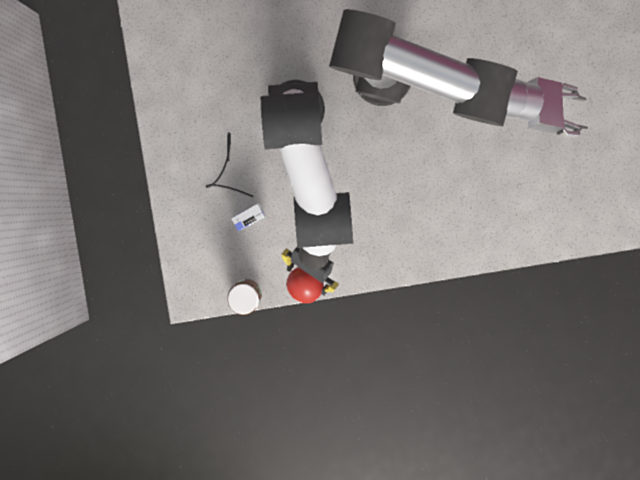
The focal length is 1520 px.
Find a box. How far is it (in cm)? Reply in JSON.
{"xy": [248, 217], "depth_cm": 325.7}
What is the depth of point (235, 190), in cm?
334.5
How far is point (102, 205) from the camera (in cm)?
429.3
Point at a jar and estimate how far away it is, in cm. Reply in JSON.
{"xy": [244, 296], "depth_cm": 320.1}
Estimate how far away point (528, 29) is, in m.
3.337
